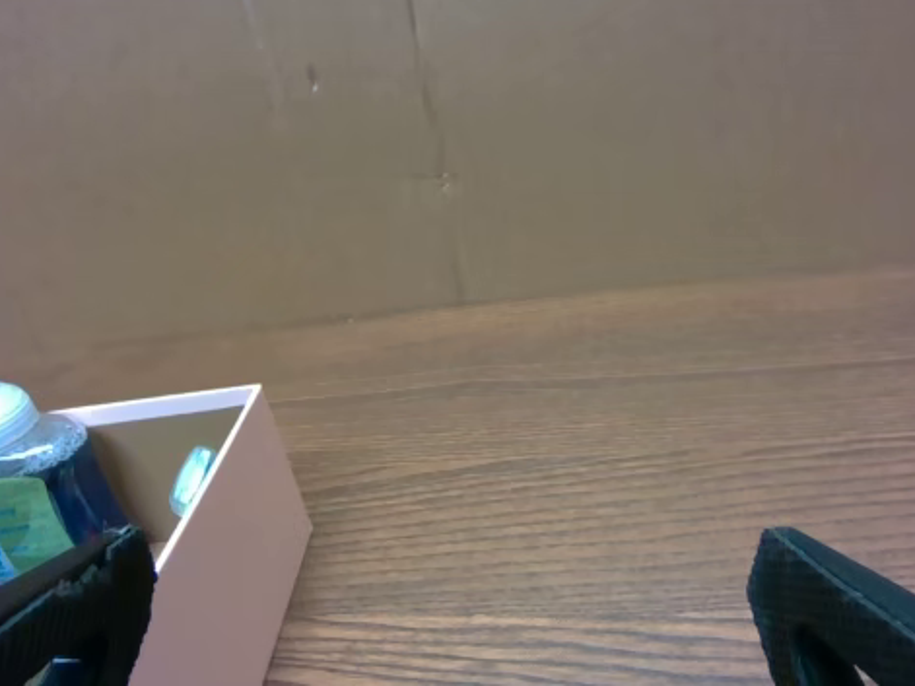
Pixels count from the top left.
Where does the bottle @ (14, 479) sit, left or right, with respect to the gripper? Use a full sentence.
Relative to the gripper, the bottle @ (14, 479) is on the left.
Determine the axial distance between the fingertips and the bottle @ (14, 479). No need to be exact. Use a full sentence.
The bottle @ (14, 479) lies ahead of the gripper tips, along the gripper axis, by 0.18m.
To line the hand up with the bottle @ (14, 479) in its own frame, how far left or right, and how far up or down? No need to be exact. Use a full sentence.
To center the bottle @ (14, 479) on the tool axis, the gripper moves 0.22m to the left and 0.13m down.
